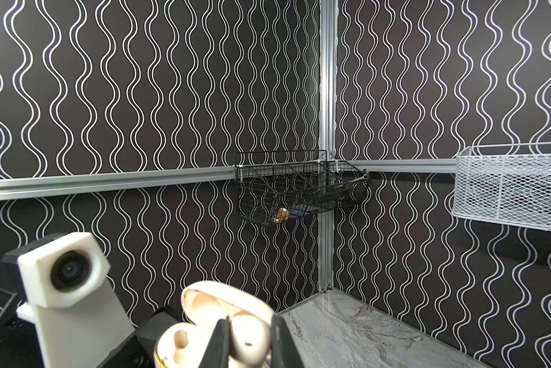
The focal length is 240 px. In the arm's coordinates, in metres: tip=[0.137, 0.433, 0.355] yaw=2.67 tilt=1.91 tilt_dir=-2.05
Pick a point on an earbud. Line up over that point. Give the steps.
Earbud: pixel (250, 331)
Going straight down, the gripper lands at: (246, 332)
Offset right in the picture ≈ 0.002 m
Offset up in the picture ≈ -0.004 m
Picture right, in the arm's axes = (cos(yaw), sin(yaw)) = (cos(2.67), sin(2.67)) = (-0.891, 0.454)
Picture up, in the arm's axes = (-sin(yaw), cos(yaw)) = (-0.454, -0.891)
Move = offset right × picture right + offset up × picture up = 0.002 × (-0.891, 0.454) + (-0.004) × (-0.454, -0.891) = (0.000, 0.004) m
New position = tip + move = (0.137, 0.433) + (0.000, 0.004) = (0.137, 0.437) m
Length of the move = √(0.000² + 0.004²) = 0.004 m
Lined up to begin with (within 0.02 m)? 0.004 < 0.02, so yes
